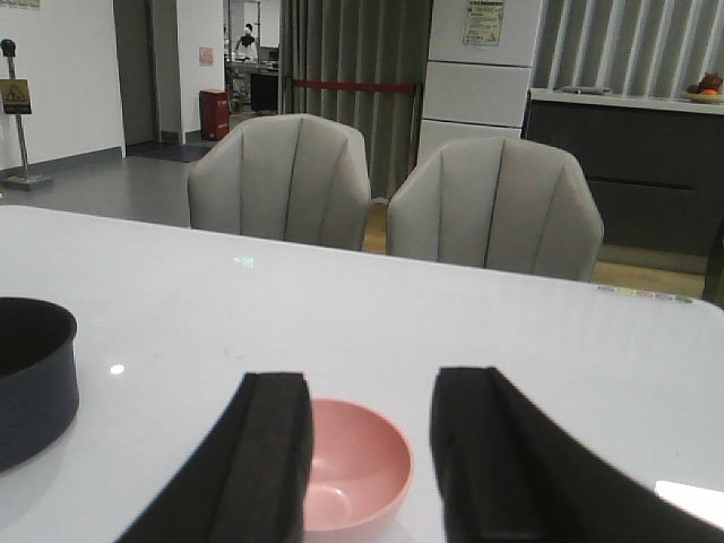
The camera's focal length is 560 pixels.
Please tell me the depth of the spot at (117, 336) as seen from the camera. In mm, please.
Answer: 645mm
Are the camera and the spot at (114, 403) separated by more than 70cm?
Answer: No
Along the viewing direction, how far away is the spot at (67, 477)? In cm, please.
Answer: 43.6cm
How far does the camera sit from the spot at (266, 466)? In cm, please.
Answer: 8.4cm
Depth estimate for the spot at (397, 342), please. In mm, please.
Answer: 680mm
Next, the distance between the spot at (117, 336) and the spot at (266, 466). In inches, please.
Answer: 24.5in
